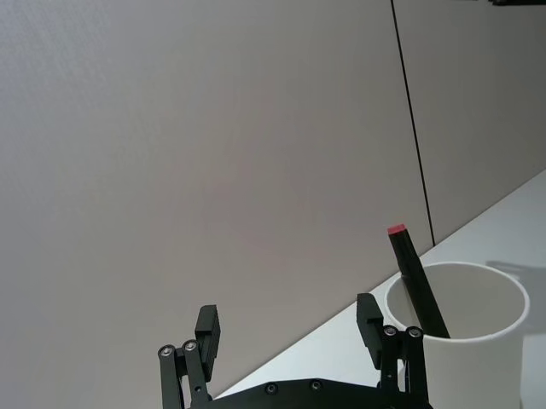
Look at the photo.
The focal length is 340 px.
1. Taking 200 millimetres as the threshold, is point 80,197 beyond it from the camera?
yes
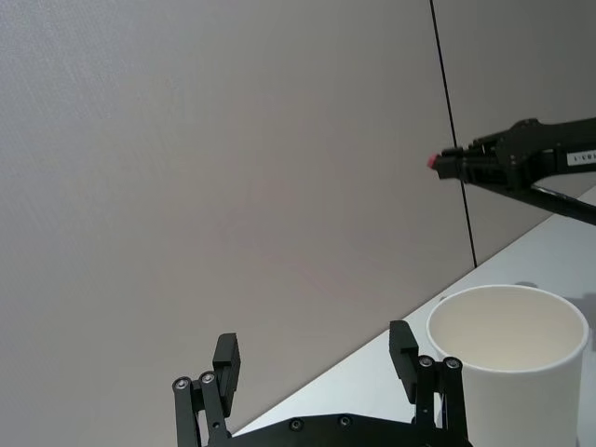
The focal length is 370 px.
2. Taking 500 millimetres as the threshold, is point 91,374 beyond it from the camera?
no
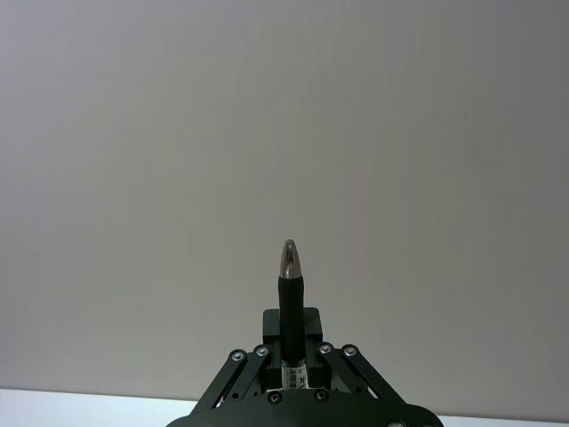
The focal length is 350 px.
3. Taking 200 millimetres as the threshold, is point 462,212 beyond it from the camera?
yes
